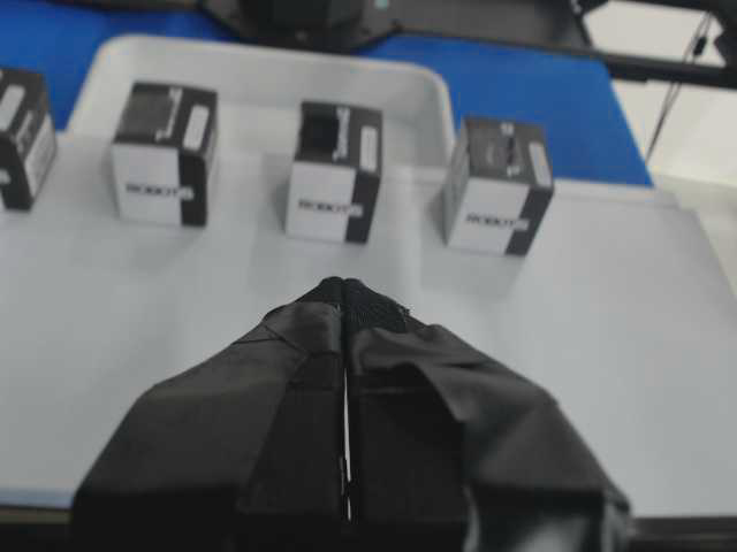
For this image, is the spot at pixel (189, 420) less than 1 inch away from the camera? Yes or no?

No.

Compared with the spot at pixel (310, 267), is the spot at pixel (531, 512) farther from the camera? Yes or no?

No.

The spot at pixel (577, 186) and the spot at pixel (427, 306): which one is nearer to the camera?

The spot at pixel (427, 306).

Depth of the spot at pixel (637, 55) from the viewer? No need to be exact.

About 30 inches.

